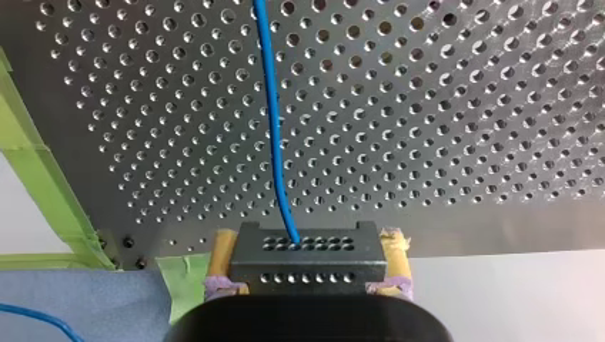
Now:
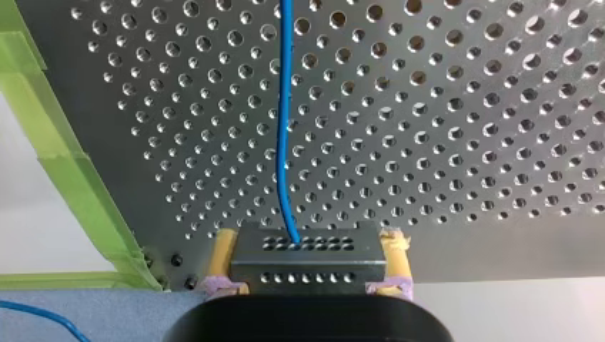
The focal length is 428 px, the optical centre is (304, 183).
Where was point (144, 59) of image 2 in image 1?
[101, 66]
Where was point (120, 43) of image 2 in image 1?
[80, 52]
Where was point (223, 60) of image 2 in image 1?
[169, 70]
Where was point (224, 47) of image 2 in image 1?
[169, 59]
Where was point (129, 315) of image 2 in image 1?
[83, 294]
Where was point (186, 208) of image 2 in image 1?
[137, 195]
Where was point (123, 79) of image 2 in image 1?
[83, 82]
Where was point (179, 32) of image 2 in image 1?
[131, 45]
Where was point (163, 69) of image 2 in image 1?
[117, 75]
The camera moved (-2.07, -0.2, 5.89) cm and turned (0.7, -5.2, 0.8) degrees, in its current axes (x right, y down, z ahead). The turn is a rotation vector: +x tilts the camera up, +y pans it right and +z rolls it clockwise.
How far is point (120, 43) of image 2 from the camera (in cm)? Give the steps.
In image 1: (80, 52)
Lens distortion: small
With the camera's turn undone = (80, 52) rotated by (-0.7, 5.2, -0.8) degrees = (126, 66)
Disparity in y = 66 - 43 = 23 px
Pixels from centre = 66 - 183 = -117 px
Depth = (focal length * move down - pixels from centre * move ahead) / disparity = (428 * (-0.2) - (-117) * 5.89) / 23 = (-85.6 - (-689.13)) / 23 = 603.53 / 23 = 26.2 cm
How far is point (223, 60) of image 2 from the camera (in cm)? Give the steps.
In image 1: (169, 70)
Lens distortion: small
With the camera's turn undone = (169, 70) rotated by (-0.7, 5.2, -0.8) degrees = (210, 80)
Disparity in y = 80 - 60 = 20 px
Pixels from centre = 80 - 183 = -103 px
Depth = (focal length * move down - pixels from centre * move ahead) / disparity = (428 * (-0.2) - (-103) * 5.89) / 20 = (-85.6 - (-606.67)) / 20 = 521.07 / 20 = 26.1 cm
